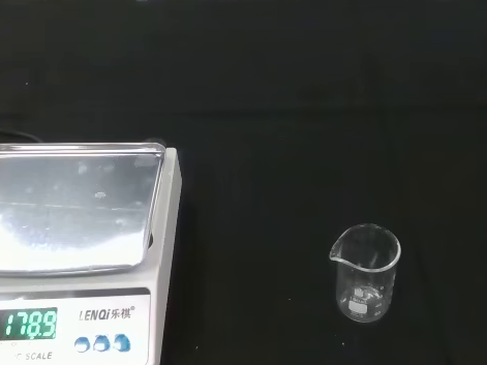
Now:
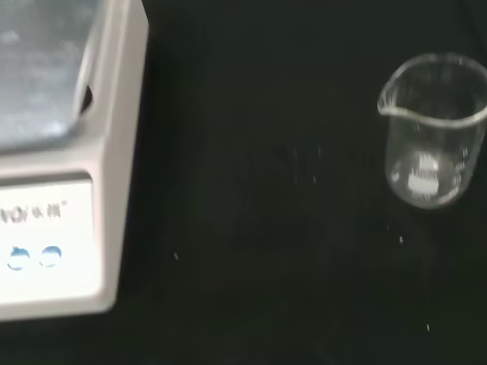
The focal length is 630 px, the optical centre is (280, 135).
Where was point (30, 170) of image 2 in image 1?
[112, 285]
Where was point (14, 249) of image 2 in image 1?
[99, 336]
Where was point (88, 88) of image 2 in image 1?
[151, 233]
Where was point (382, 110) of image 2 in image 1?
[331, 258]
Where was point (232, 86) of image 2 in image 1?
[237, 228]
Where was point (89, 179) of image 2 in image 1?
[148, 293]
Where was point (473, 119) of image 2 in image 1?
[386, 267]
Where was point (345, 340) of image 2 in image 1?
out of view
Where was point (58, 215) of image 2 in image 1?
[128, 316]
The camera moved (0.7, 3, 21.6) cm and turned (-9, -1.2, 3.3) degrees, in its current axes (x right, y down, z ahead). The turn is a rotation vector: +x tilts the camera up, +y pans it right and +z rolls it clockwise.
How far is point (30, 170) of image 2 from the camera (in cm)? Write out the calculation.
Same point in image 1: (112, 285)
Lens distortion: small
Corrected for the turn = (112, 285) rotated by (9, 1.2, -3.3) degrees = (136, 192)
Parallax in x = 136 − 30 = 106 px
Pixels from centre = 136 − 280 = -144 px
Depth = (focal length × move right − pixels from centre × move ahead) / parallax = (630 × 0.7 − (-144) × 21.6) / 106 = (441 − (-3110.4)) / 106 = 3551.4 / 106 = 33.5 cm
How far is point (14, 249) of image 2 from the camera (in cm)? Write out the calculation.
Same point in image 1: (99, 336)
Lens distortion: small
Corrected for the turn = (99, 336) rotated by (9, 1.2, -3.3) degrees = (128, 240)
Parallax in x = 128 − 14 = 114 px
Pixels from centre = 128 − 280 = -152 px
Depth = (focal length × move right − pixels from centre × move ahead) / parallax = (630 × 0.7 − (-152) × 21.6) / 114 = (441 − (-3283.2)) / 114 = 3724.2 / 114 = 32.7 cm
